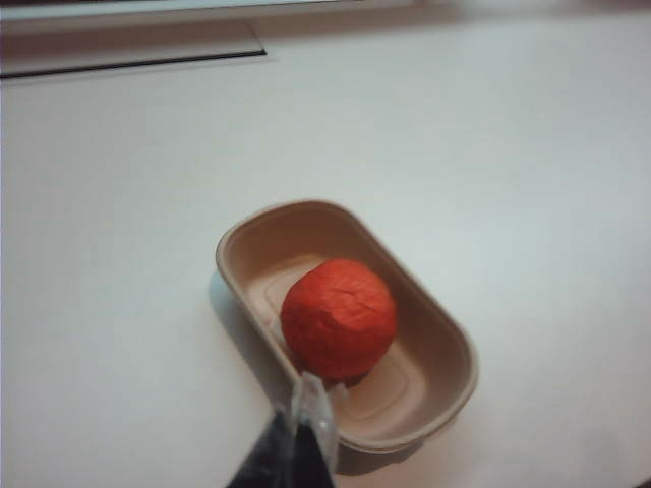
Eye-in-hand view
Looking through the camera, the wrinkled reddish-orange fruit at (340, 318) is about 27.0 cm away.
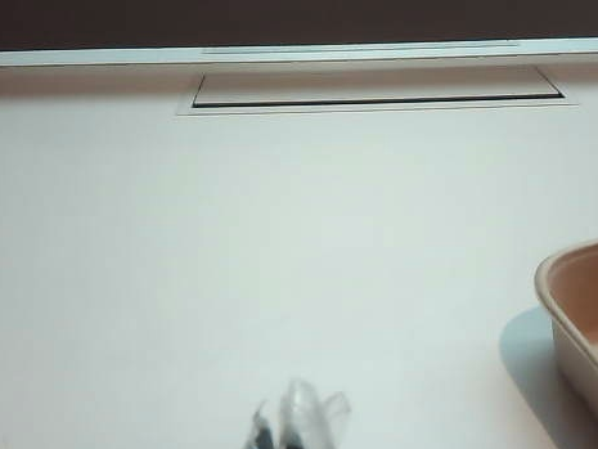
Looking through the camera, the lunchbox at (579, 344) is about 23.7 cm away.
